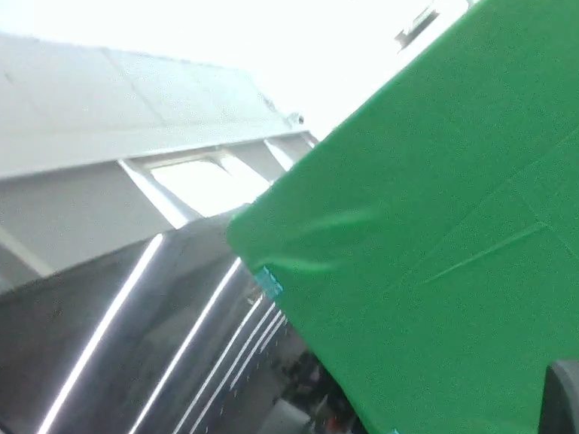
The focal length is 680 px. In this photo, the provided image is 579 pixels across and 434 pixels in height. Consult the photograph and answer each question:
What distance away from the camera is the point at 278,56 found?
5091 millimetres

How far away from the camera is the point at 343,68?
504.9cm

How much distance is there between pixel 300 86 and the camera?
200.56 inches

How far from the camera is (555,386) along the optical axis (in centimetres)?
10.7

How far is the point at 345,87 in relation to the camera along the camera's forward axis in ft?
16.499
